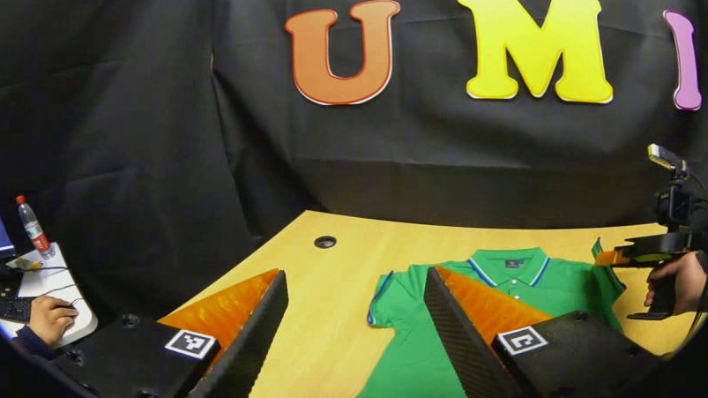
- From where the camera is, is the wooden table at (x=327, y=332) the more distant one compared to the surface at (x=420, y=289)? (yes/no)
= no
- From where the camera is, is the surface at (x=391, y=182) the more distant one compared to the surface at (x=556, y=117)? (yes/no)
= yes
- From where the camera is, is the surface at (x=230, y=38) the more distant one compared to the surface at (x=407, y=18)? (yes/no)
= yes
